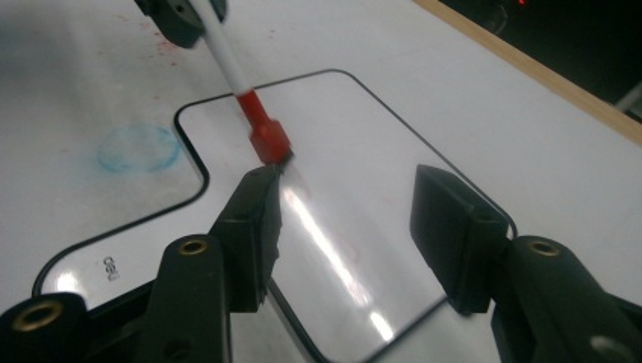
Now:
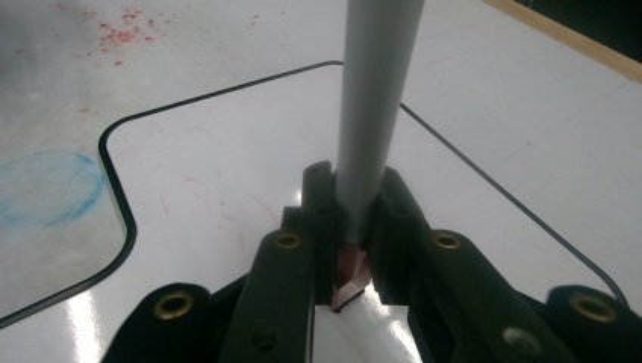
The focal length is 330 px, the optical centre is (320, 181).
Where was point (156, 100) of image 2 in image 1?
[206, 92]
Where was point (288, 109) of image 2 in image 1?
[302, 103]
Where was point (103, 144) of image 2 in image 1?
[177, 121]
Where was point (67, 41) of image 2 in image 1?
[132, 46]
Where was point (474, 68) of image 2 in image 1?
[438, 79]
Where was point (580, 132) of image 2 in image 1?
[510, 128]
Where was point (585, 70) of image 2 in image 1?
[521, 83]
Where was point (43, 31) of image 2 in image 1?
[113, 37]
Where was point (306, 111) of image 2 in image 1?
[315, 104]
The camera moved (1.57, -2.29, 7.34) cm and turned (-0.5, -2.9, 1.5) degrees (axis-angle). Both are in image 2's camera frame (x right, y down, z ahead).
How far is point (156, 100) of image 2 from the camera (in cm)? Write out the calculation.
Same point in image 1: (206, 92)
Lens distortion: small
Without the rotation = (206, 92) rotated by (0.5, 2.9, -1.5) degrees = (222, 93)
Disparity in x = 222 - 156 = 66 px
Pixels from centre = 222 - 320 = -98 px
Depth = (focal length × move right - pixels from centre × move ahead) / disparity = (330 × 1.57 - (-98) × 7.34) / 66 = (518.1 - (-719.32)) / 66 = 1237.42 / 66 = 18.7 cm
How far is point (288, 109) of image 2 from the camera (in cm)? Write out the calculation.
Same point in image 1: (302, 103)
Lens distortion: small
Without the rotation = (302, 103) rotated by (0.5, 2.9, -1.5) degrees = (317, 100)
Disparity in x = 317 - 288 = 29 px
Pixels from centre = 317 - 320 = -3 px
Depth = (focal length × move right - pixels from centre × move ahead) / disparity = (330 × 1.57 - (-3) × 7.34) / 29 = (518.1 - (-22.02)) / 29 = 540.12 / 29 = 18.6 cm
